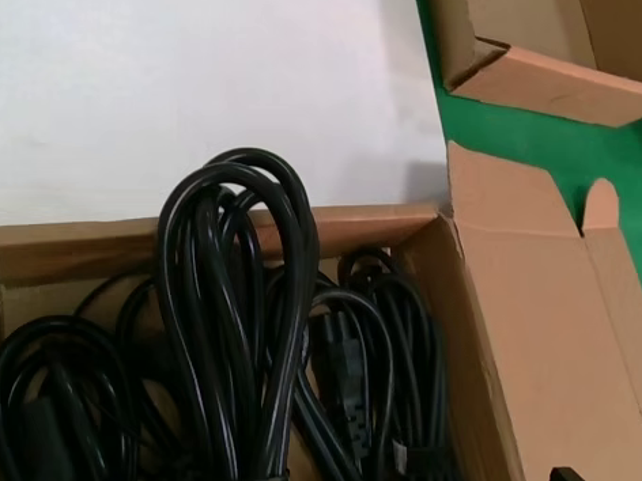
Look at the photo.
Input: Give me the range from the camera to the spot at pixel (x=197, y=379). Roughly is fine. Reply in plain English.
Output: I'd say 0.16 m.
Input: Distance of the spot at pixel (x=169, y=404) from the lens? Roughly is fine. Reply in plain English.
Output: Roughly 0.22 m.
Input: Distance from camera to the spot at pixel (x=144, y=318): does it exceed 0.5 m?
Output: No.
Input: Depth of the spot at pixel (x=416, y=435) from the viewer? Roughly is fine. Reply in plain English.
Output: That's 0.23 m.
